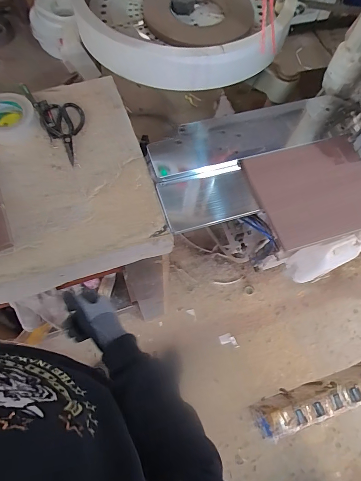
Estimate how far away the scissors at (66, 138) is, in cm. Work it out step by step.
Edges: (72, 103), (72, 166)
True size parallel to the image plane ≈ 16.0 cm
Apparent size = 166 − 103 = 63 px
Focal length ≈ 310 px
Depth = focal length × true size ÷ apparent size = 310 × 16.0 ÷ 63 = 78.7 cm
